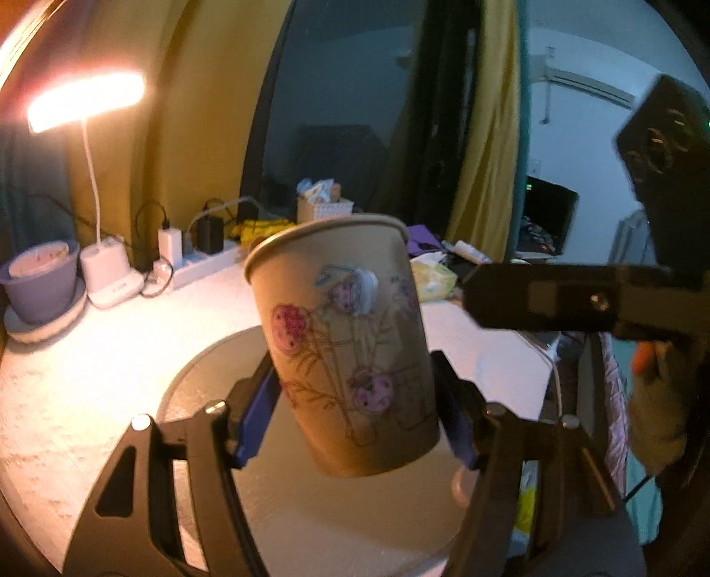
which farther point (542,359) or point (422,93): point (422,93)
range to point (410,63): 90 centimeters
distant one of point (130,351), point (502,346): point (502,346)
point (490,367)-to-point (486,188) depth gap: 70 centimeters
